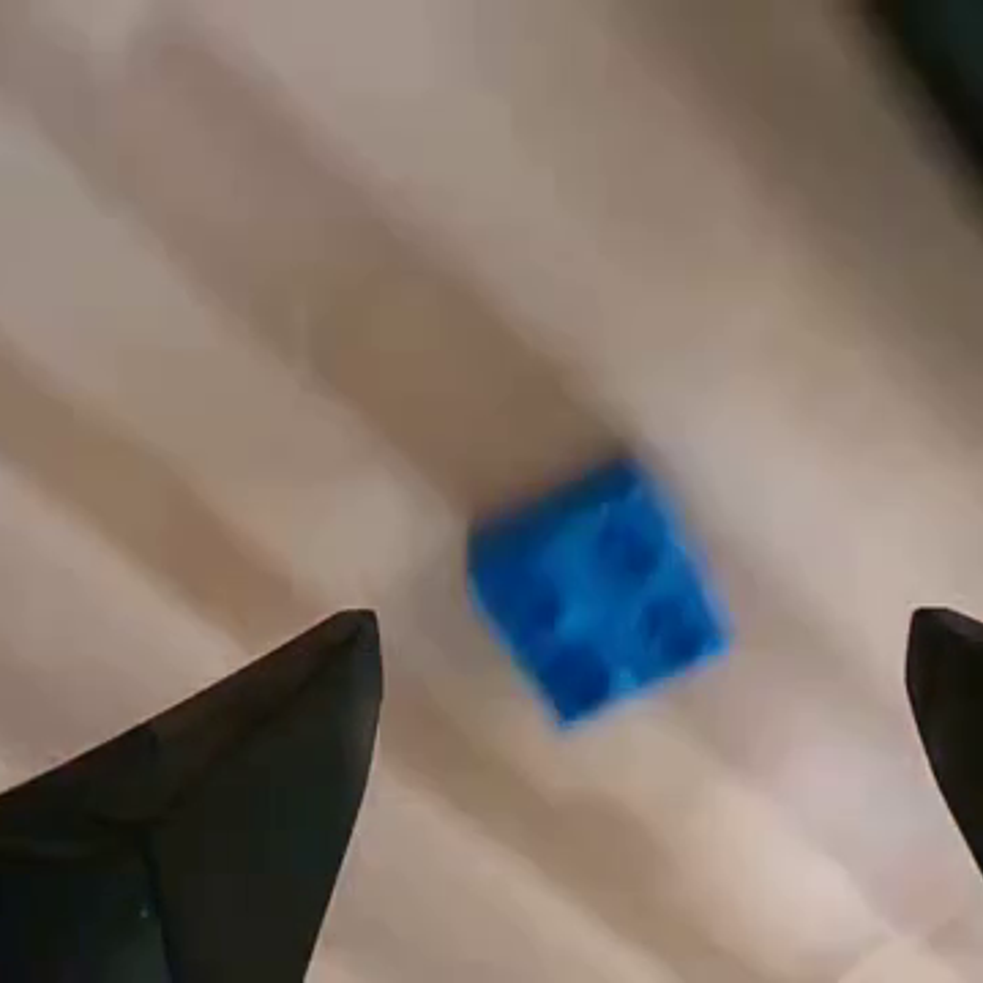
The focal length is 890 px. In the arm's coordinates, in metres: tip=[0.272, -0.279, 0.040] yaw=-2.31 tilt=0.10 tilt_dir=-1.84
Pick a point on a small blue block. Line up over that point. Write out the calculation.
Small blue block: pixel (588, 585)
Where the gripper would land: (626, 564)
Error right in the image ≈ -0.006 m
Error up in the image ≈ -0.004 m
Image right, in the arm's axes = (cos(yaw), sin(yaw)) = (cos(-2.31), sin(-2.31)) = (-0.674, -0.739)
Image up, in the arm's axes = (-sin(yaw), cos(yaw)) = (0.739, -0.674)
Move = error right · image right + error up · image up = -0.006 · (-0.674, -0.739) + (-0.004) · (0.739, -0.674) = (0.001, 0.007) m
Goal = tip + move = (0.272, -0.279) + (0.001, 0.007) = (0.273, -0.272) m
Length of the move = √(0.001² + 0.007²) = 0.007 m
Lined up already (within 0.02 m)? 0.007 < 0.02, so yes
